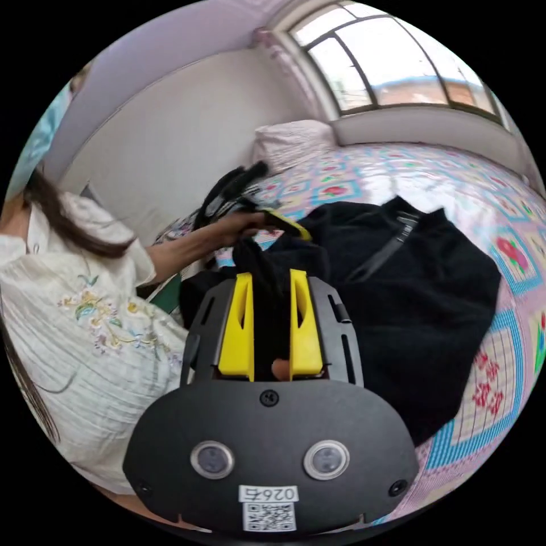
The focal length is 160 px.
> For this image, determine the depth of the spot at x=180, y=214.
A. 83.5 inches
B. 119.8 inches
A
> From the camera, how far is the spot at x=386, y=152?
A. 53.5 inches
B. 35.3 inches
B
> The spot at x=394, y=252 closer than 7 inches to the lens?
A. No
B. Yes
A
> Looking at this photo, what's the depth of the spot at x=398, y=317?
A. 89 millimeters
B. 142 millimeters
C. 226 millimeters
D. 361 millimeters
C
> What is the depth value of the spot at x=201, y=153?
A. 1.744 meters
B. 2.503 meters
A
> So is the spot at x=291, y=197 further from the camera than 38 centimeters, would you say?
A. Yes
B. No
A
